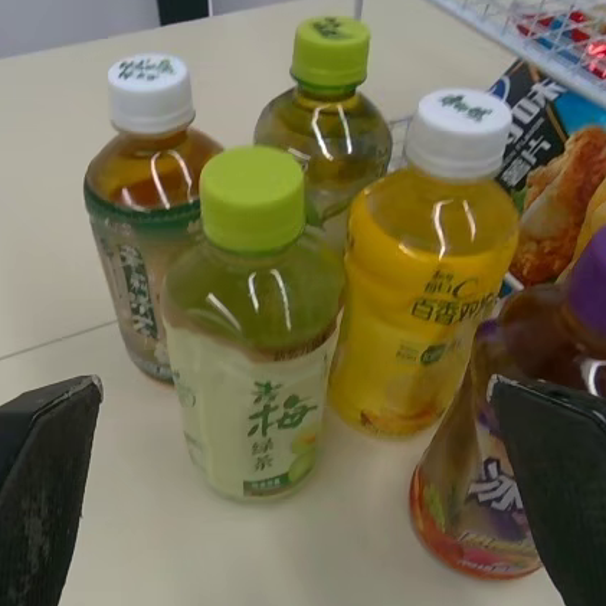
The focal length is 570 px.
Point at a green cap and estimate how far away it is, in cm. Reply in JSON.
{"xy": [251, 183], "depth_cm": 15.7}
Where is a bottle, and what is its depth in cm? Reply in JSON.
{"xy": [254, 295], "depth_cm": 17.1}
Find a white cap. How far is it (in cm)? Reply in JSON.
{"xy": [148, 85], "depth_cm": 19.6}
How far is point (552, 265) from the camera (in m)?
0.28
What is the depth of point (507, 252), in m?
0.19
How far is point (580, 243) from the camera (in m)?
0.26
